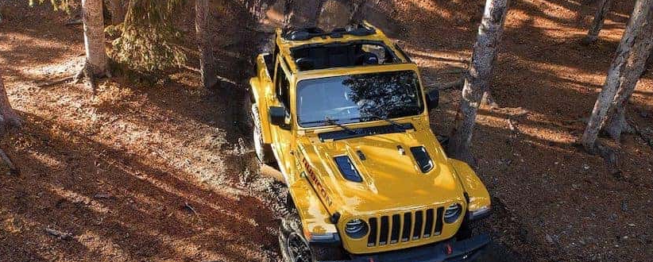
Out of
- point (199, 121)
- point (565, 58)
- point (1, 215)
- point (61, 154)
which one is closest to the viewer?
point (1, 215)

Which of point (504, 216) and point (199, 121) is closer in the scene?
point (504, 216)

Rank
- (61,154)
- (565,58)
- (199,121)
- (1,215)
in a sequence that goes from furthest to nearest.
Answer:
(565,58) → (199,121) → (61,154) → (1,215)

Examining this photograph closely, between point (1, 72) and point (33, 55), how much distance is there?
4.02ft

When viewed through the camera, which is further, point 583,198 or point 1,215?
point 583,198

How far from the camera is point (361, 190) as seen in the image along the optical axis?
5.95 m

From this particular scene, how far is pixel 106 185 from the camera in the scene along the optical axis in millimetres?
7851

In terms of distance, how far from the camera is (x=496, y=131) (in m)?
10.3

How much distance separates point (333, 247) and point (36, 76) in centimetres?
889

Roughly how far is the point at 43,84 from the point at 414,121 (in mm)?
8191

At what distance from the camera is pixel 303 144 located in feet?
22.2

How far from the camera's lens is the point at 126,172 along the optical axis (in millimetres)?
8221

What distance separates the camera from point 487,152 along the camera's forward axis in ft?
31.5

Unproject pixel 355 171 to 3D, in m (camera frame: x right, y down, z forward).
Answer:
(0.37, 0.53, 6.25)

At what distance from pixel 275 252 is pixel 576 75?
10.1 m

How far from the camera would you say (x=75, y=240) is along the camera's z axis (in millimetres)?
6704

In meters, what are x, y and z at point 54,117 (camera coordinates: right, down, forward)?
(-5.29, -0.25, 9.31)

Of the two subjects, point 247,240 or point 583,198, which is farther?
point 583,198

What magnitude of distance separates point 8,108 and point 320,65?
221 inches

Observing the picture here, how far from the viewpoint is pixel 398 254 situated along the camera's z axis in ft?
19.1

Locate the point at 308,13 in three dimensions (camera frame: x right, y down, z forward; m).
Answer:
(-0.51, -3.33, 13.83)

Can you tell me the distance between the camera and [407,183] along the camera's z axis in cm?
604

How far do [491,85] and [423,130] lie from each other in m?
5.77
